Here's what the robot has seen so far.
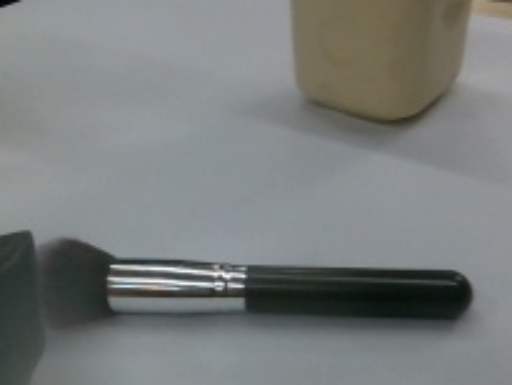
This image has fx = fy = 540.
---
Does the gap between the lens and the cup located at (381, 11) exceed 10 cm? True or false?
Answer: True.
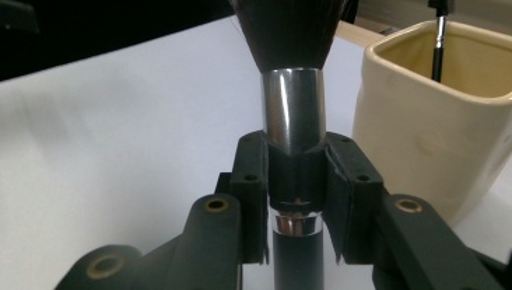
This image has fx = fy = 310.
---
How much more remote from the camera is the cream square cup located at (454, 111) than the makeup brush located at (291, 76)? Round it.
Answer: 5 cm.
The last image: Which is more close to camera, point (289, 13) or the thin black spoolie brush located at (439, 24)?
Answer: Point (289, 13).
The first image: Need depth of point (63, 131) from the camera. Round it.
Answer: 34 cm.
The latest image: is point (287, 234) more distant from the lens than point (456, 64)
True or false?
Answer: False.
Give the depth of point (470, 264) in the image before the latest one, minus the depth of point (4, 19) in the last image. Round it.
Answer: -8 cm.
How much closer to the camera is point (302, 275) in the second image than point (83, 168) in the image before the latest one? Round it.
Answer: 21 cm.
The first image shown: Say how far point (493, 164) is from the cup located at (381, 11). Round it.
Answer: 9 cm.
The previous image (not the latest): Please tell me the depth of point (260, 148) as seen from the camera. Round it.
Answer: 30 cm.
